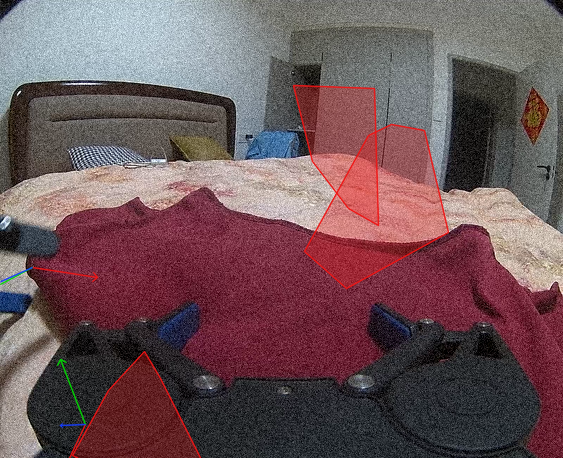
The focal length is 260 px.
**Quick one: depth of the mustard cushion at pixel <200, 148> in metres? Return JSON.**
{"result_m": 1.69}

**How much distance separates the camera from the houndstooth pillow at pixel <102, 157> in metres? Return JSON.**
{"result_m": 0.99}

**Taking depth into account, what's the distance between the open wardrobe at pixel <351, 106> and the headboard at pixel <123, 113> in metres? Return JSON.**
{"result_m": 2.35}

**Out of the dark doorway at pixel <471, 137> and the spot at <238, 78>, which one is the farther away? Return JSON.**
{"result": "dark doorway at pixel <471, 137>"}

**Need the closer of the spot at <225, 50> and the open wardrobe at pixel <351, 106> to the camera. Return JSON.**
{"result": "spot at <225, 50>"}

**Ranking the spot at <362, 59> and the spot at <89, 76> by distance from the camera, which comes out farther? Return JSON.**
{"result": "spot at <362, 59>"}

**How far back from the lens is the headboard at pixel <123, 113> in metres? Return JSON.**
{"result_m": 1.30}

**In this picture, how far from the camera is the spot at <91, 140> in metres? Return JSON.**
{"result_m": 1.17}

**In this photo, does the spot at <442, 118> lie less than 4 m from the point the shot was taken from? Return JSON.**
{"result": true}

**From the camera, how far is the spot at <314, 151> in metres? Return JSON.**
{"result_m": 3.01}

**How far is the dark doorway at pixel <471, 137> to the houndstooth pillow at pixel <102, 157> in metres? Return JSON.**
{"result_m": 4.59}

